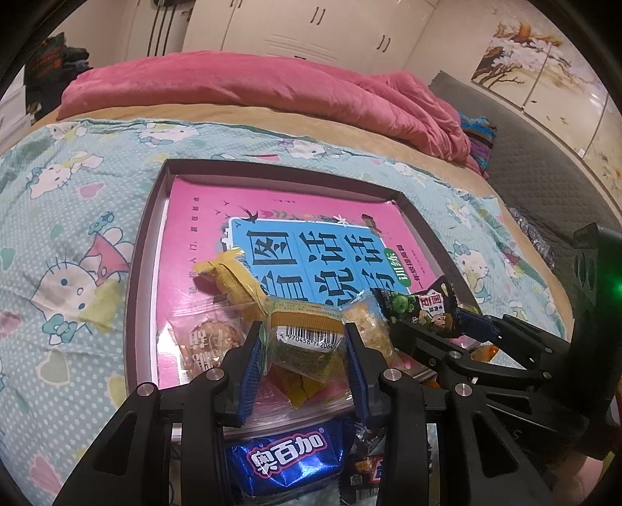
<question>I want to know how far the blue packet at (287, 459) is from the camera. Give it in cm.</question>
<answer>~7.6 cm.</answer>
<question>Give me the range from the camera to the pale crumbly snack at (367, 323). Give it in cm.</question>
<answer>~14.8 cm.</answer>
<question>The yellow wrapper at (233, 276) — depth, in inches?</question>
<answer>~5.6 in.</answer>
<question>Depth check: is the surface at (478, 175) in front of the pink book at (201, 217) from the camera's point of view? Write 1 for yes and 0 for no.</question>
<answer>0</answer>
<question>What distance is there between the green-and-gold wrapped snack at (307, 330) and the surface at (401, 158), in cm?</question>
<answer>~57.0 cm.</answer>
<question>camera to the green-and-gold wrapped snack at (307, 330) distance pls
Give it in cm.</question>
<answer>~10.1 cm.</answer>
